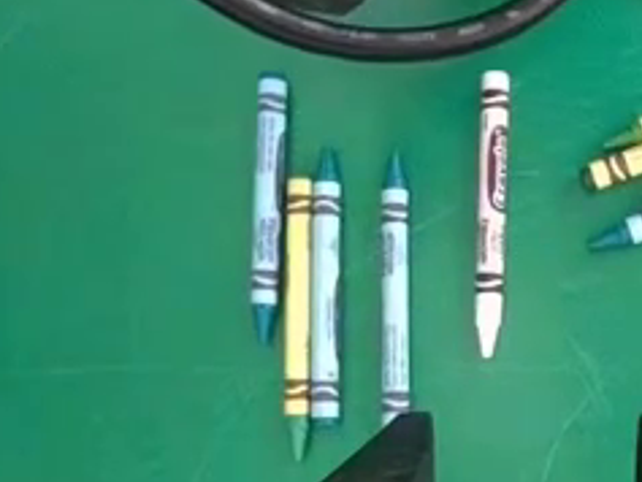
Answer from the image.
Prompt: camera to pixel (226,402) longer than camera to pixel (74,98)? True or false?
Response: False

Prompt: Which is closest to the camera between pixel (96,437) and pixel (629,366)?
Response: Pixel (629,366)

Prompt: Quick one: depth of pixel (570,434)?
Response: Approximately 25.8 cm

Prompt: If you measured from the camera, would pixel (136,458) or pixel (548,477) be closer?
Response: Pixel (548,477)

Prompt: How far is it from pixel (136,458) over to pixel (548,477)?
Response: Approximately 13.6 cm

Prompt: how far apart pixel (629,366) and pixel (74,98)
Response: Approximately 21.7 cm

